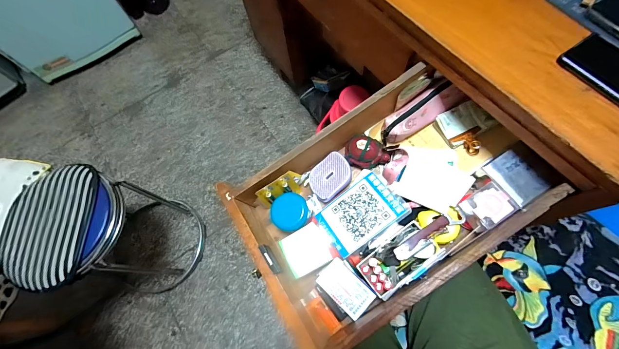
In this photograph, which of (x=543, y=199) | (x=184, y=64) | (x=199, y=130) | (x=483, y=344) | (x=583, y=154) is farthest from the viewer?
(x=184, y=64)

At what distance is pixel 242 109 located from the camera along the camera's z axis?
132.5cm

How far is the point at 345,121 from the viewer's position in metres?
0.49

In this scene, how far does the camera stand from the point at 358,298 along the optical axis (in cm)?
46.4

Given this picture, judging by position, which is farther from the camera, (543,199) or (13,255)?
(13,255)

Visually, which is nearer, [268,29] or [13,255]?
[13,255]

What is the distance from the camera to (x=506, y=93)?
382mm

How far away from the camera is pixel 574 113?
36.0 centimetres

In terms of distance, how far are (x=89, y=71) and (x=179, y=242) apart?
3.491 ft

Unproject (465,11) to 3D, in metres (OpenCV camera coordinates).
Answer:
(0.256, -0.266, 0.458)

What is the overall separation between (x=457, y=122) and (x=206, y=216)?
98.4cm

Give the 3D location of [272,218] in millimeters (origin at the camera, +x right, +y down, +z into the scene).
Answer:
(-67, 80, 506)

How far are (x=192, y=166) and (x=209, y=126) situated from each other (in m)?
0.21

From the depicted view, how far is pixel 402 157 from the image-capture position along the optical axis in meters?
0.52

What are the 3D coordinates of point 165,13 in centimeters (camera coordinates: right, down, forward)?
(-81.2, -90.5, 157.7)

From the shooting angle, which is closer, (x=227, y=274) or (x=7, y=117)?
(x=227, y=274)

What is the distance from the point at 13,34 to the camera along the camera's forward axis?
1.24 metres

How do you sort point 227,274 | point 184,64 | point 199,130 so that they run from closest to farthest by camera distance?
point 227,274, point 199,130, point 184,64

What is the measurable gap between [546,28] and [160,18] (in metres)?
1.78

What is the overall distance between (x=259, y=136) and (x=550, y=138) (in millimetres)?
1070

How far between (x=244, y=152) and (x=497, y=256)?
99.4 cm

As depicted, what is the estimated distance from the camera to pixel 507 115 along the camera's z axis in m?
0.41

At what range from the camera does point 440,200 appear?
1.563 ft
